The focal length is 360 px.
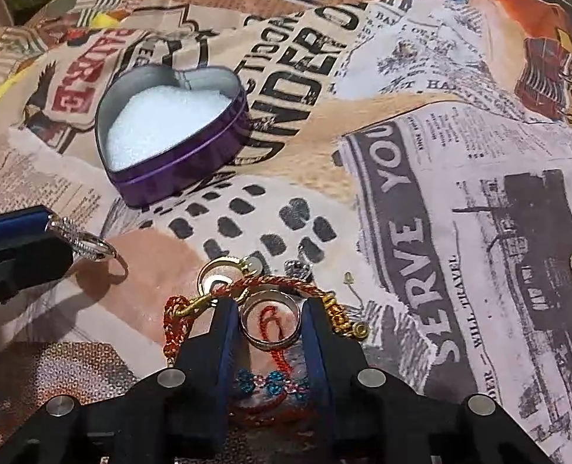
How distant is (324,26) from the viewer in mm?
278

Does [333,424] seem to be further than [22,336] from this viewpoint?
No

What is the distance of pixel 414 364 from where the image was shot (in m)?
0.118

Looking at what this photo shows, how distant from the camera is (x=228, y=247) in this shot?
14.4 centimetres

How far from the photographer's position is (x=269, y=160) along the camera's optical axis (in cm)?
19.4

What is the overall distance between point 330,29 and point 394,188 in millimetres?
198

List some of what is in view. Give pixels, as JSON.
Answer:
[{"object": "red-and-gold cord bracelet", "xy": [182, 320]}, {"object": "plain silver band ring", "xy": [270, 321]}]

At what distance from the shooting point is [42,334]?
117mm

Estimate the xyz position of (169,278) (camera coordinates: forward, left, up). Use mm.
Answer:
(138, 46, -18)

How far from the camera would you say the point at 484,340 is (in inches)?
5.06

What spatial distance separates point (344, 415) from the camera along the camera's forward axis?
0.234 feet

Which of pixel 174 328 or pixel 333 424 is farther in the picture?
pixel 174 328

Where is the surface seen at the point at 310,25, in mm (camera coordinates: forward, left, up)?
(276, -23, 177)

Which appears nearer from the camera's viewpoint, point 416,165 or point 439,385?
point 439,385

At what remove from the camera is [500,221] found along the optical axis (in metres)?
0.160

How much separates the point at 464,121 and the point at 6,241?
223 mm

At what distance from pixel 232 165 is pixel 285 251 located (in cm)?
9.2

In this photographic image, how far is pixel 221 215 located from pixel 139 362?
0.069 m
